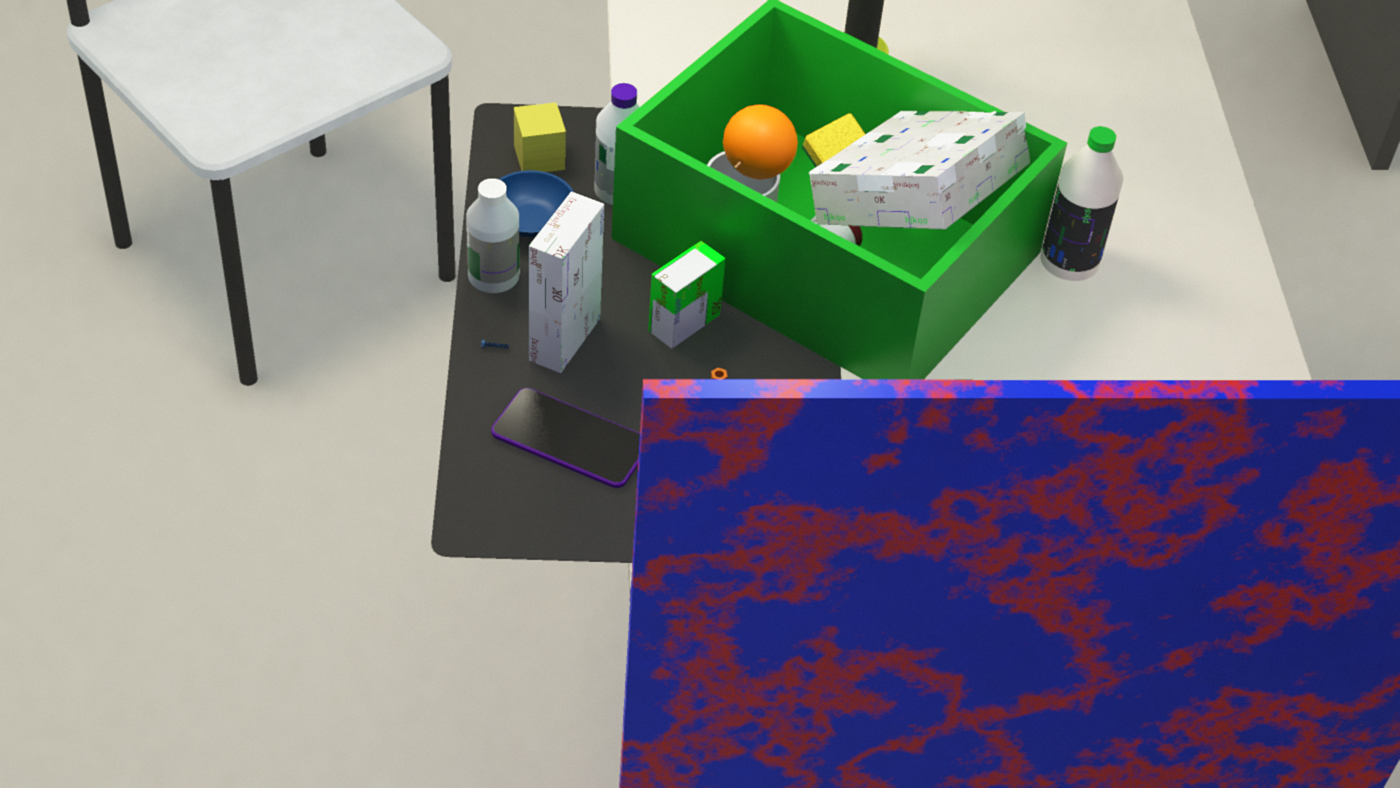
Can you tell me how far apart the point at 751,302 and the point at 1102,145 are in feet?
1.381

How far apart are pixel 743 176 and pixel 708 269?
0.570 ft

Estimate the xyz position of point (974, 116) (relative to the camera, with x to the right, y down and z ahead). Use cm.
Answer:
(30.7, -31.0, 238.6)

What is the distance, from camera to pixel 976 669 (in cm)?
200.6

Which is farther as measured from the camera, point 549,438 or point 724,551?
point 549,438

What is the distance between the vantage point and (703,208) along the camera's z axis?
91.68 inches

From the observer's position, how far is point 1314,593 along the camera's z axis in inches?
76.51

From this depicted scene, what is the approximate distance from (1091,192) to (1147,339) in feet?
0.597

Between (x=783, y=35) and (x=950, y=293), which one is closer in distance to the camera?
(x=950, y=293)

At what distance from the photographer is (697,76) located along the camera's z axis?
241.4cm

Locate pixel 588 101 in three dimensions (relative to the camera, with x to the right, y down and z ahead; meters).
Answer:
(-0.200, -0.525, 3.833)

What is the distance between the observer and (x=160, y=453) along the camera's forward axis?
3.231 metres

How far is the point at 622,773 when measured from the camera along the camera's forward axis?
83.04 inches

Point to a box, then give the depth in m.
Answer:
(565, 281), 2.221 m

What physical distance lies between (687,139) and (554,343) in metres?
0.335

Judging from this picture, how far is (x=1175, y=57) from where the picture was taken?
275.0 cm

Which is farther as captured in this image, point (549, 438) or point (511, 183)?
point (511, 183)

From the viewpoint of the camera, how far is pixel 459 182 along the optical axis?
3671mm
